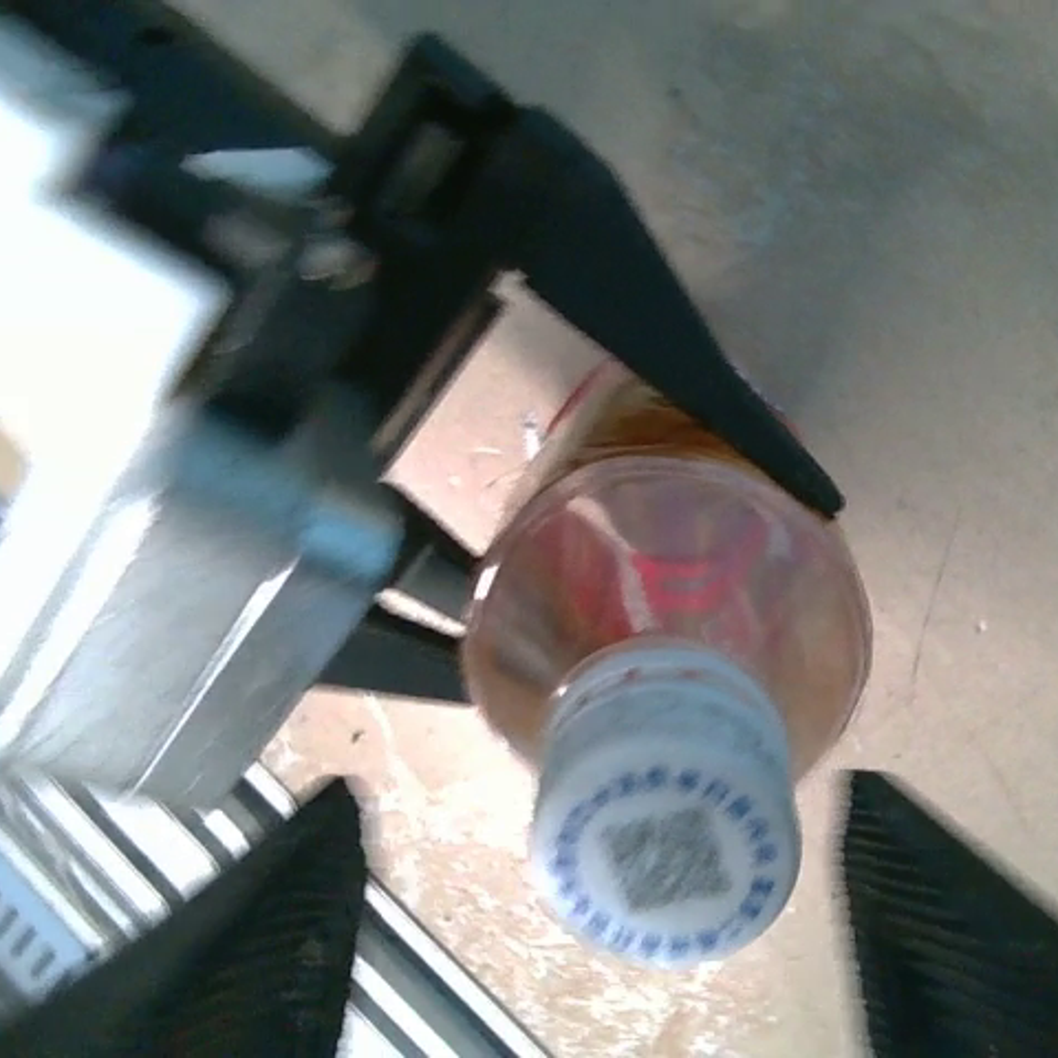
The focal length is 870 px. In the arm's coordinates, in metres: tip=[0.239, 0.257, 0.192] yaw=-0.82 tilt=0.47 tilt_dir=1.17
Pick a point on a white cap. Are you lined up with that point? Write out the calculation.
White cap: at (664, 847)
Going straight down, the gripper lands at: (606, 818)
Error right in the image ≈ 0.006 m
Error up in the image ≈ 0.000 m
Image right, in the arm's axes = (cos(yaw), sin(yaw)) = (cos(-0.82), sin(-0.82)) = (0.682, -0.731)
Image up, in the arm's axes = (-sin(yaw), cos(yaw)) = (0.731, 0.682)
Move = error right × image right + error up × image up = 0.006 × (0.682, -0.731) + 0.000 × (0.731, 0.682) = (0.004, -0.004) m
New position = tip + move = (0.239, 0.257) + (0.004, -0.004) = (0.243, 0.253) m
Length of the move = √(0.004² + (-0.004)²) = 0.006 m
Lined up (within 0.02 m)? 0.006 < 0.02, so yes
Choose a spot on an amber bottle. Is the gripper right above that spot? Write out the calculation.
Amber bottle: at (664, 583)
Going straight down, the gripper lands at: (606, 818)
Error right in the image ≈ 0.002 m
Error up in the image ≈ 0.023 m
Image right, in the arm's axes = (cos(yaw), sin(yaw)) = (cos(-0.82), sin(-0.82)) = (0.682, -0.731)
Image up, in the arm's axes = (-sin(yaw), cos(yaw)) = (0.731, 0.682)
Move = error right × image right + error up × image up = 0.002 × (0.682, -0.731) + 0.023 × (0.731, 0.682) = (0.018, 0.014) m
New position = tip + move = (0.239, 0.257) + (0.018, 0.014) = (0.257, 0.271) m
Length of the move = √(0.018² + 0.014²) = 0.023 m
Lined up (within 0.02 m)? 0.023 ≥ 0.02, so no
